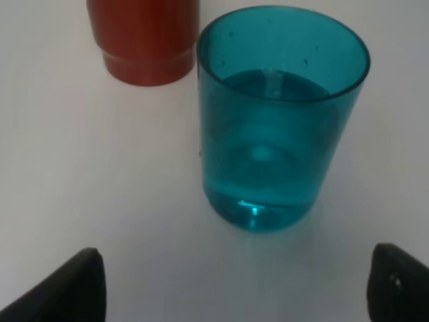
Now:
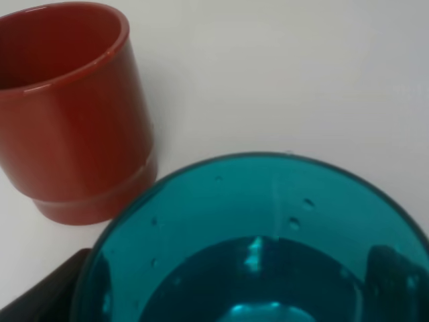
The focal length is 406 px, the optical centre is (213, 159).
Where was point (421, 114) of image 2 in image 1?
[392, 56]
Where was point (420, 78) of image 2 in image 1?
[399, 33]
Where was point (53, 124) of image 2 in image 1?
out of view
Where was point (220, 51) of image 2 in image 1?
out of view
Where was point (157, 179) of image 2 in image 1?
[192, 66]
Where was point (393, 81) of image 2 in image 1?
[378, 32]
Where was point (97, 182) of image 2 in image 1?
[158, 49]
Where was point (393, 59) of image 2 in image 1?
[382, 17]
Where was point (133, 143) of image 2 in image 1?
[186, 28]
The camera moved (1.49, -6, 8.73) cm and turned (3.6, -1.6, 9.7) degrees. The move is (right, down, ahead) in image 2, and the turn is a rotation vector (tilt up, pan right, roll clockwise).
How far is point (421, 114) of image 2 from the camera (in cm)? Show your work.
Same point in image 1: (392, 56)
Lens distortion: small
With the camera's turn undone = (392, 56) rotated by (-3.6, 1.6, -9.7) degrees = (385, 52)
Disparity in y = 52 − 114 = -62 px
Pixels from centre = 52 − 159 = -107 px
Depth = (focal length × move down − pixels from centre × move ahead) / disparity = (406 × (-6) − (-107) × 8.73) / (-62) = (-2436 − (-934.11)) / (-62) = -1501.89 / (-62) = 24.2 cm
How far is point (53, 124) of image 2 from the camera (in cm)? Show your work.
Same point in image 1: out of view, so can't triangulate
Estimated depth ≈ 16.3 cm
